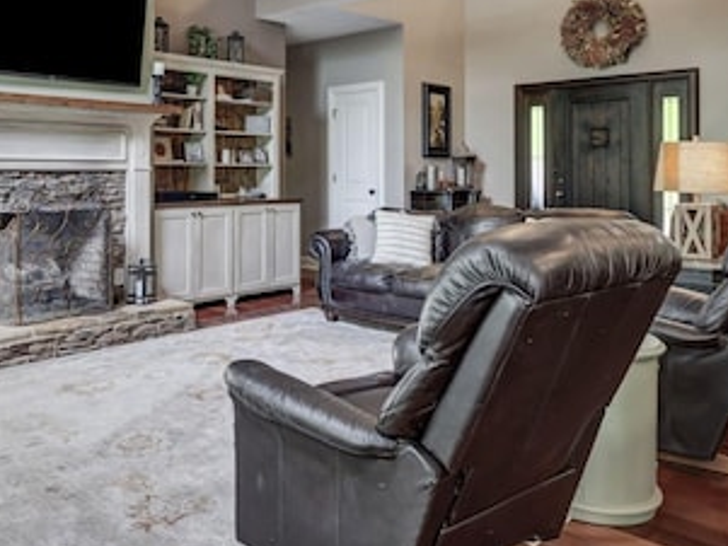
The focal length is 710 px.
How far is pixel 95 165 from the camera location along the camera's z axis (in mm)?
4878

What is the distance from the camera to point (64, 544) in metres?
2.23

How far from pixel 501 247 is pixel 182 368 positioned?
3.07 metres

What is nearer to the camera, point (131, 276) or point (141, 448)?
point (141, 448)

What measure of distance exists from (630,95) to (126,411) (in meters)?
6.08

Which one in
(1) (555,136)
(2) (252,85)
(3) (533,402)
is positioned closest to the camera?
(3) (533,402)

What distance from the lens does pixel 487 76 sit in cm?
823

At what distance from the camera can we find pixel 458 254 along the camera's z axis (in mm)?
1513

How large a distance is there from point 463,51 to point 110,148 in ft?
15.9

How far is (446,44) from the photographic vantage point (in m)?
8.06

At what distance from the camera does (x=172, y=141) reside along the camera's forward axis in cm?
624

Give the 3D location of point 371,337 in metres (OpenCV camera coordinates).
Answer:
(0.02, 0.42, 5.12)

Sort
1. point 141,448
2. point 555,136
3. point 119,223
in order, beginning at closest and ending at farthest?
point 141,448 < point 119,223 < point 555,136

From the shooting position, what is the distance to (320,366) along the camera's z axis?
4.38 meters

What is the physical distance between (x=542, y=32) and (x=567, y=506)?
667cm

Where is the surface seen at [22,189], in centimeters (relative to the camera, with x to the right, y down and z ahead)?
(-231, -56, 449)

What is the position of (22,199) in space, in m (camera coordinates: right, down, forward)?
(-2.31, -0.50, 4.50)

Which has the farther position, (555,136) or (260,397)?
(555,136)

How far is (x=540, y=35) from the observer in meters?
7.83

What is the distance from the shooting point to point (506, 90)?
812 cm

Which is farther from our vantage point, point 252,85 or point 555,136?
point 555,136

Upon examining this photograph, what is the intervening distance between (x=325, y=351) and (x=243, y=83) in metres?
3.18

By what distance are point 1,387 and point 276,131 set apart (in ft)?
12.5
